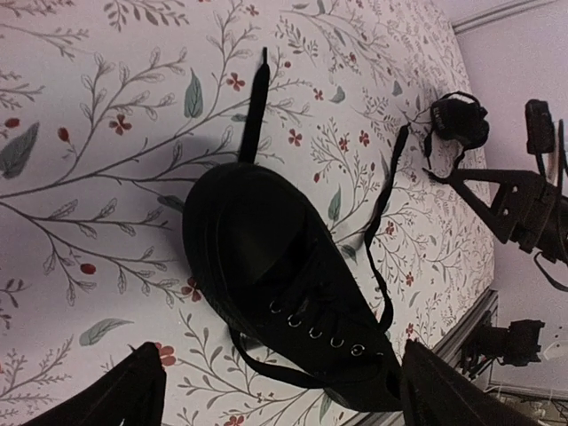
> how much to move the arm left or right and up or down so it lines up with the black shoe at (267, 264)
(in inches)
left 0.3 inches, up 0.0 inches
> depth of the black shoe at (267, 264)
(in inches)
around 5.7 inches
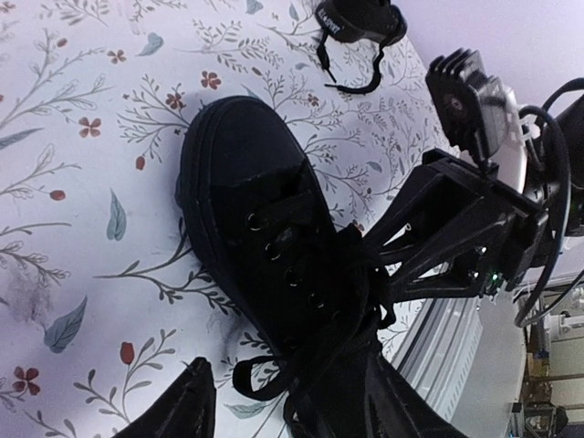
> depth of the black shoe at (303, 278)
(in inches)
around 5.9 inches
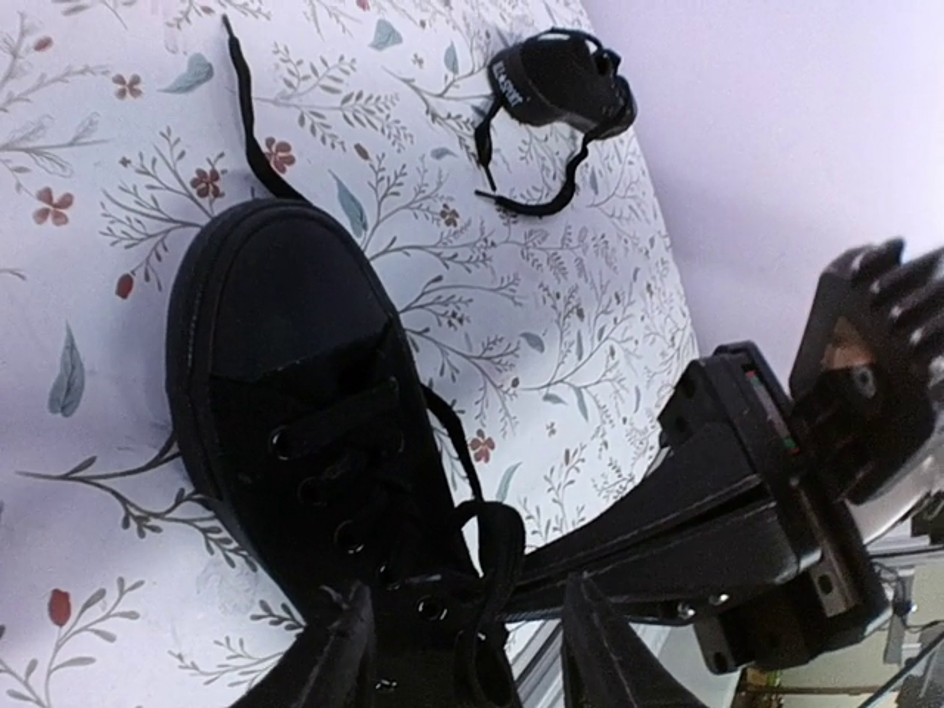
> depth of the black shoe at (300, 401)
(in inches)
around 5.1 inches
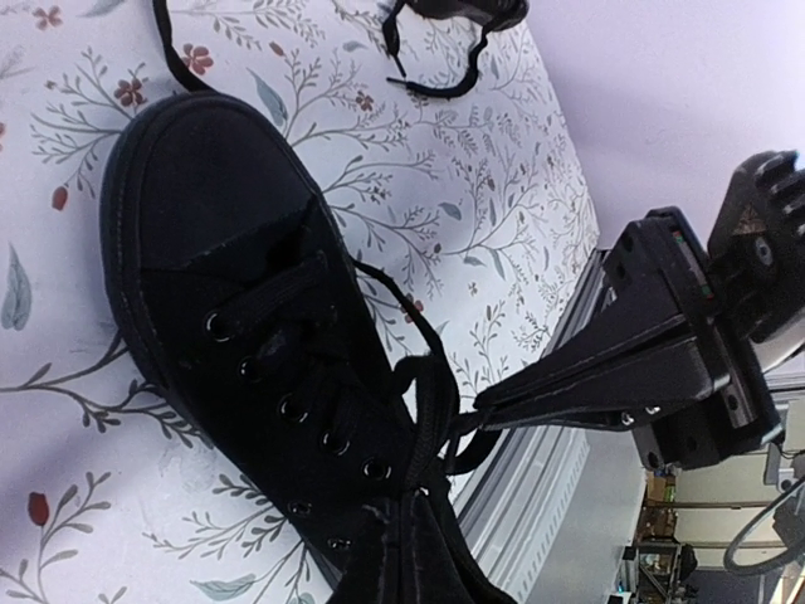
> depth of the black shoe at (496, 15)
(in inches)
around 13.4 inches
